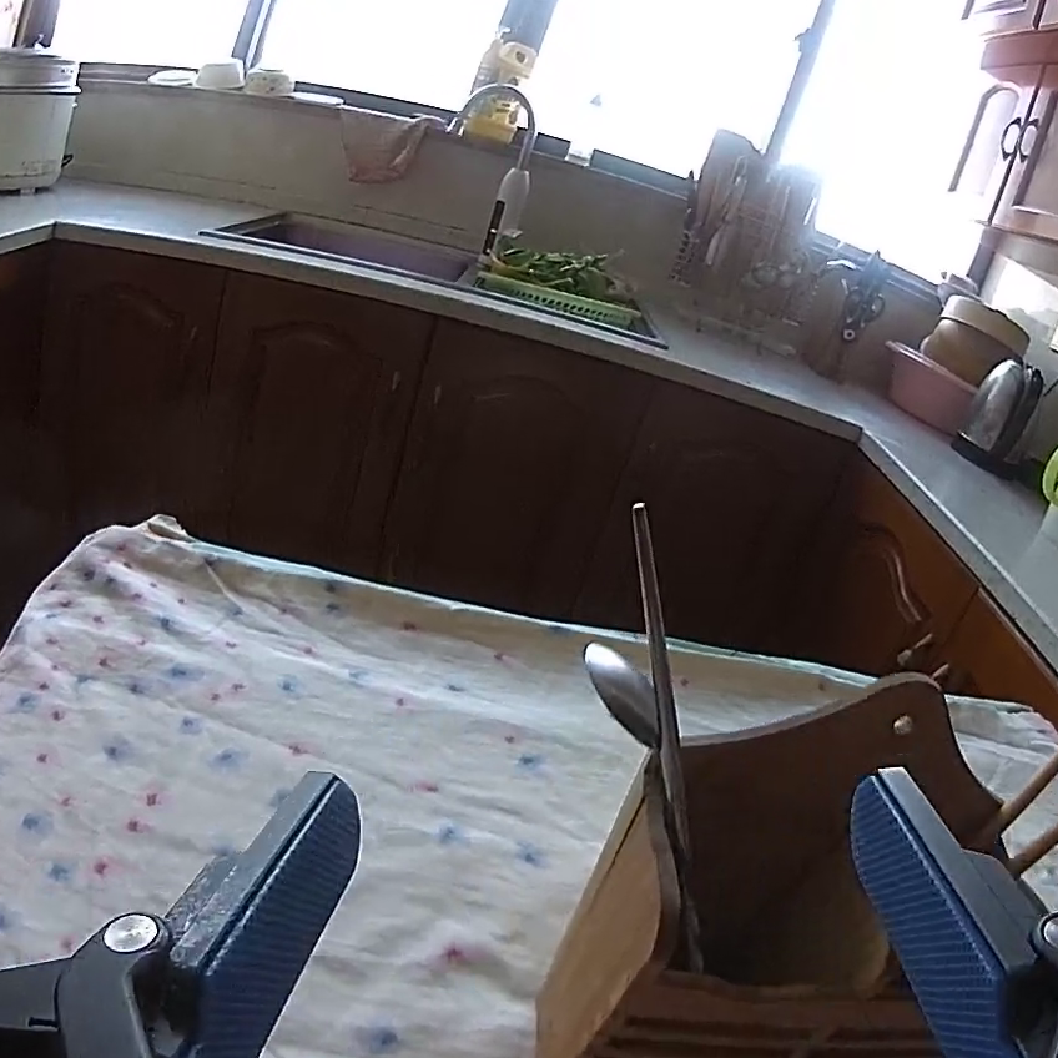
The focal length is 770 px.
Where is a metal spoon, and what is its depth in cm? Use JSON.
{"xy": [624, 688], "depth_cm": 20.6}
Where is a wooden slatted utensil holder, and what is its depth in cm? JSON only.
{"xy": [797, 1013], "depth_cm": 19.1}
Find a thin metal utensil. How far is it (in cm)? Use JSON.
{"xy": [673, 782], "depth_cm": 21.5}
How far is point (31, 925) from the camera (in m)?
0.215
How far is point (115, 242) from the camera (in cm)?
97.6
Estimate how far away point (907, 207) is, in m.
1.703
